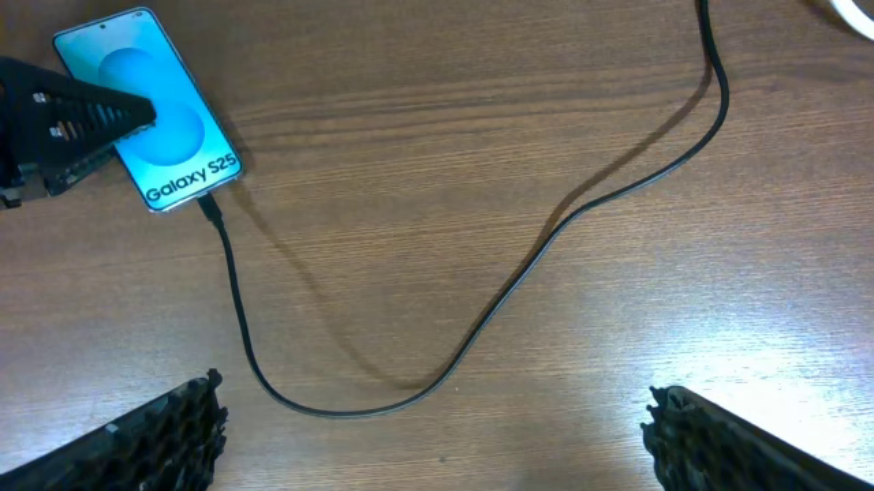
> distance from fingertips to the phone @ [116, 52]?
357 millimetres
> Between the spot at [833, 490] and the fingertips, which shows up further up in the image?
the fingertips
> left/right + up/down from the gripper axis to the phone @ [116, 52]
227 millimetres to the left, 66 millimetres up
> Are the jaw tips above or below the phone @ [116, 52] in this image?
below
